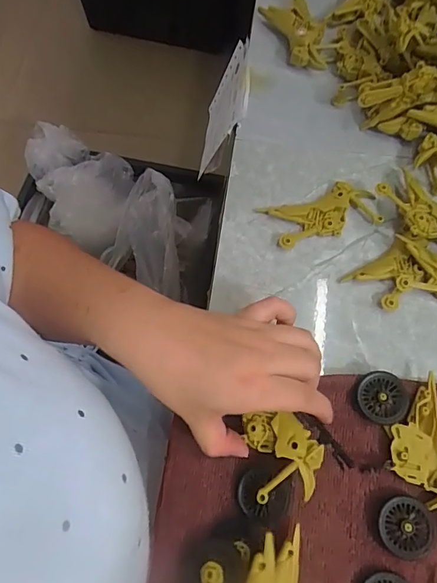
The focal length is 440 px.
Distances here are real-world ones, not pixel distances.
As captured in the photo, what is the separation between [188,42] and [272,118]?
1.503m

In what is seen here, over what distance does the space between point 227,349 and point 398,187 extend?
0.833ft

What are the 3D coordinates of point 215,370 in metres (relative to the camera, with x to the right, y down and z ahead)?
(-0.002, 0.046, 0.259)

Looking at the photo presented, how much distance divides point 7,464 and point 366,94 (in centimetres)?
38.9

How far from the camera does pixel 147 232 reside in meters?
0.800

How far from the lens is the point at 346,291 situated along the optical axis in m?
0.375

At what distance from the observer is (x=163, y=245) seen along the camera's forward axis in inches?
31.80

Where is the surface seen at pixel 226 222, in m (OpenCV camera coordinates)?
(0.008, -0.063, 0.402)

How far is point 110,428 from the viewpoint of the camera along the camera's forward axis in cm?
27.3

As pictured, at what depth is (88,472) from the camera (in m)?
0.242

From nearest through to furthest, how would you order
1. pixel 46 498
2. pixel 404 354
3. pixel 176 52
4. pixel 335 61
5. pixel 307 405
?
pixel 46 498 < pixel 307 405 < pixel 404 354 < pixel 335 61 < pixel 176 52

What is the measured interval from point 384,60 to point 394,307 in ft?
0.828

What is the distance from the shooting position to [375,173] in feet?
1.375

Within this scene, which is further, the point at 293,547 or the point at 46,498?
the point at 293,547

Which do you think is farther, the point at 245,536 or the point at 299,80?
the point at 299,80

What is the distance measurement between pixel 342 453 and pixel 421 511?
0.070 metres

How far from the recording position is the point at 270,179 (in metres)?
0.416

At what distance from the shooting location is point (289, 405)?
10.80 inches

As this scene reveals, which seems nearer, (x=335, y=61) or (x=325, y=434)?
(x=325, y=434)

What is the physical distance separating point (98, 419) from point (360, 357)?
0.673 ft

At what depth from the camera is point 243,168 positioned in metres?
0.423

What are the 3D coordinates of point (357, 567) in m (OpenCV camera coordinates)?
(0.091, 0.182, 0.295)

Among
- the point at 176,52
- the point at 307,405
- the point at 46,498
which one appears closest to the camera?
the point at 46,498
